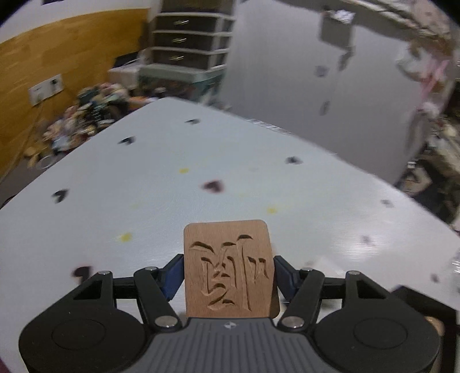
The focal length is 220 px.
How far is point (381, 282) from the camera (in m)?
0.272
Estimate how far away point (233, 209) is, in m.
0.321
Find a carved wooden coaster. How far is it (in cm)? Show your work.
Pixel: (227, 257)
Opposite edges: (184, 272), (274, 268)
Span in the image = √((274 - 184)² + (272 - 268)²) = 90 px
Physical span ≈ 5.5 cm
Distance = focal length × physical span / span in the image = 220 × 5.5 / 90 = 13.4 cm
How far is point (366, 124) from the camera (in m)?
0.846
